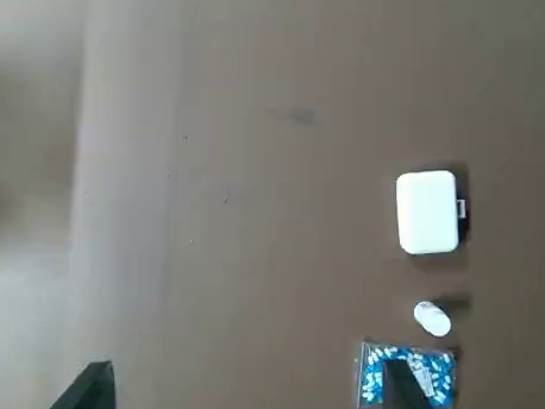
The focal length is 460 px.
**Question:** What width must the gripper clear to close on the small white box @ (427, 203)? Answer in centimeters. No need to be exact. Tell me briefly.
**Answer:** I'd estimate 8cm.

